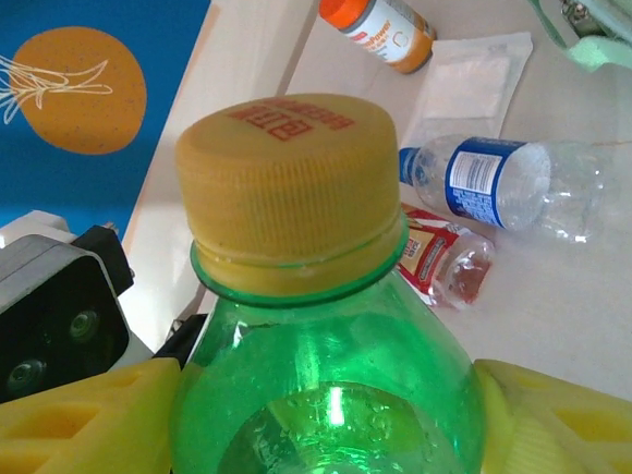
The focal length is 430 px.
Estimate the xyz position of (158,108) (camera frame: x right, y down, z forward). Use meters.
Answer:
(-0.224, -0.183, 0.605)

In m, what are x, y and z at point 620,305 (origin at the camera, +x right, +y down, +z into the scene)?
(0.174, 0.039, 0.241)

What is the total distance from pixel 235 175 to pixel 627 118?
29.8 cm

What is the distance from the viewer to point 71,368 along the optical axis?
0.122 m

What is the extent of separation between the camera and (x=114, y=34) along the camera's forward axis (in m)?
0.545

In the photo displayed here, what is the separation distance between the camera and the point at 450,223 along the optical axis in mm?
289

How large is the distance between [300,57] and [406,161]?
1.227 feet

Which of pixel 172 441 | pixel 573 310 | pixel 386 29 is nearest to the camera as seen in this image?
pixel 172 441

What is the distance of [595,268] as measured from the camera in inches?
10.03

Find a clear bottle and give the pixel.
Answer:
(497,183)

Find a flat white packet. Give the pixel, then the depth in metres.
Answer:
[465, 75], 0.362 metres

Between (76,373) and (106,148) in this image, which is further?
(106,148)

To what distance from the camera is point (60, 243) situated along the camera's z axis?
0.116 meters

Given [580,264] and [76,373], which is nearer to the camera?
[76,373]

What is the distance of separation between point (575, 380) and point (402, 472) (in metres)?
0.231

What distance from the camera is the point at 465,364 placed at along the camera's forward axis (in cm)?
8.2

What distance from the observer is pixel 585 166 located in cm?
23.1

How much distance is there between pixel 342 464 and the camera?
0.068m

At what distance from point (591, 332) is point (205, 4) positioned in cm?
60.2
